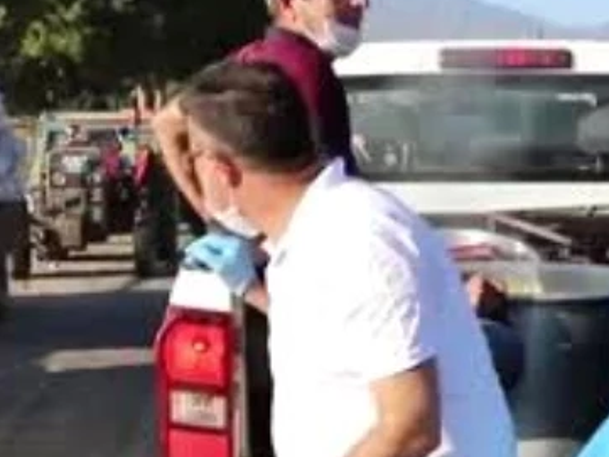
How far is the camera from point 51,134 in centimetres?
2203

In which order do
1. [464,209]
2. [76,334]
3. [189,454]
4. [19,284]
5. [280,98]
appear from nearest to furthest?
[280,98]
[189,454]
[464,209]
[76,334]
[19,284]

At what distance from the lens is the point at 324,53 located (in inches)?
199

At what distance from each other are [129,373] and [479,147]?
5.31 metres

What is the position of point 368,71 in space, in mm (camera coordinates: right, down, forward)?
(225, -552, 6442)

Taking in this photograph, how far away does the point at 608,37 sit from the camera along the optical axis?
22.2 feet

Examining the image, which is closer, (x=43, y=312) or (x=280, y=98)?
(x=280, y=98)

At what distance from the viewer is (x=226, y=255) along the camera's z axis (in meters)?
4.25

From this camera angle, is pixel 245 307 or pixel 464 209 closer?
pixel 245 307

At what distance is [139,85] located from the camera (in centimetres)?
4164

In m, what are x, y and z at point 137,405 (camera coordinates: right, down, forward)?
(-0.95, 1.00, 10.26)

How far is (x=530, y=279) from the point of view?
440cm

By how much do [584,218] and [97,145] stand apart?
16.2 metres

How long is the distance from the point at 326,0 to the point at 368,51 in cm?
148

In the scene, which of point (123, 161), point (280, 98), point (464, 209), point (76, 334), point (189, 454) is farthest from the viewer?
point (123, 161)

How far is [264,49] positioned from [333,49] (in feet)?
0.72

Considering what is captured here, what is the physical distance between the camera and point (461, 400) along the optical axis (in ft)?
11.4

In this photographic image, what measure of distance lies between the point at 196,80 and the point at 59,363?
28.0ft

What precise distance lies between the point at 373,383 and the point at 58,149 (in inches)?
725

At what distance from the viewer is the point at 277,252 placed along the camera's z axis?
139 inches

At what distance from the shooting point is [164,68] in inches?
1670

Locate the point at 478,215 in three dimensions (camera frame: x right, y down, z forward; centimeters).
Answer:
(59, -4, 616)

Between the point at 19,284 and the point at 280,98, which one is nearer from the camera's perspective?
the point at 280,98
